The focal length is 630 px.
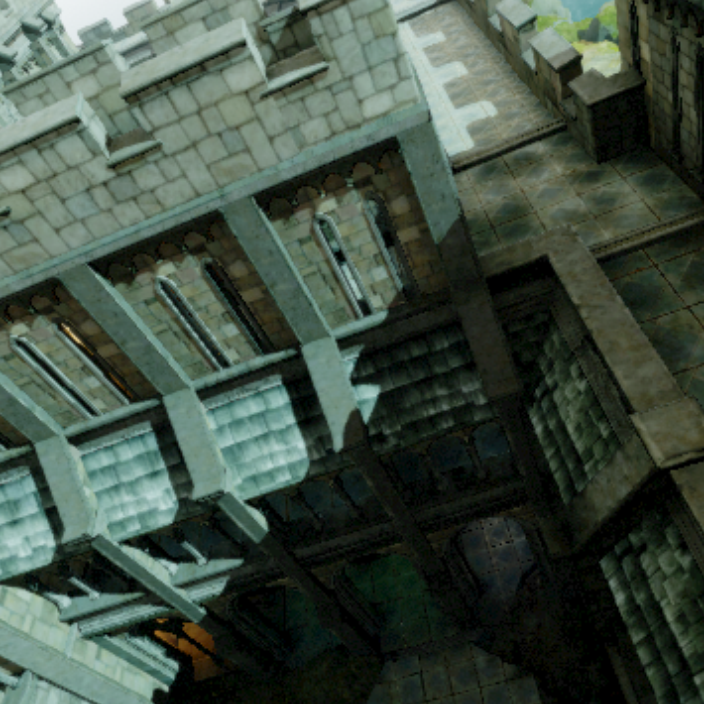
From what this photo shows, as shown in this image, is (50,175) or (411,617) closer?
(50,175)

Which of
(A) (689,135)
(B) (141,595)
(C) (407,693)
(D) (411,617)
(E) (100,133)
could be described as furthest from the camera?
(D) (411,617)

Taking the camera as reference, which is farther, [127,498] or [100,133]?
[127,498]

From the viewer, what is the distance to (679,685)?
8109 mm

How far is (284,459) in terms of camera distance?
13.8m

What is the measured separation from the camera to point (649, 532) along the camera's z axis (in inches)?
359

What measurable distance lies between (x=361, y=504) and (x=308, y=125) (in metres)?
9.16

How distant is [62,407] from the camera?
1381 centimetres

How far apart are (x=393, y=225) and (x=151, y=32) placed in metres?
5.82

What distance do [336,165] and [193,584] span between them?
11.4 m

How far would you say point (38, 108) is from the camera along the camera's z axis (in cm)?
1289

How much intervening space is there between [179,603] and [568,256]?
1288 centimetres

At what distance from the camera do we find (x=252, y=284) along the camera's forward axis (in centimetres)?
1216

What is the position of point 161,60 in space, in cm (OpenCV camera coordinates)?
(-280, -430, 965)

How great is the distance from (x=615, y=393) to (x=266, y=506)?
8.46 m

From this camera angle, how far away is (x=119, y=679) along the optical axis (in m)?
18.2

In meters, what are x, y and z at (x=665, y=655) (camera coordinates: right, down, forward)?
(4.31, 4.17, 8.43)

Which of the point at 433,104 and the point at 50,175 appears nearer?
the point at 50,175

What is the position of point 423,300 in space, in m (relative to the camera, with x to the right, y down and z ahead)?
(1.44, -1.01, 12.58)

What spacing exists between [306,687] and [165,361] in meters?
12.1

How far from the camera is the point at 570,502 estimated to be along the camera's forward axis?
9.87 m

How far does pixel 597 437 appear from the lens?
10.4 m

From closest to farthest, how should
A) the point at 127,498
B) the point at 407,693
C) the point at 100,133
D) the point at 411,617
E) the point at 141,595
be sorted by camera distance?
the point at 100,133 → the point at 127,498 → the point at 141,595 → the point at 407,693 → the point at 411,617
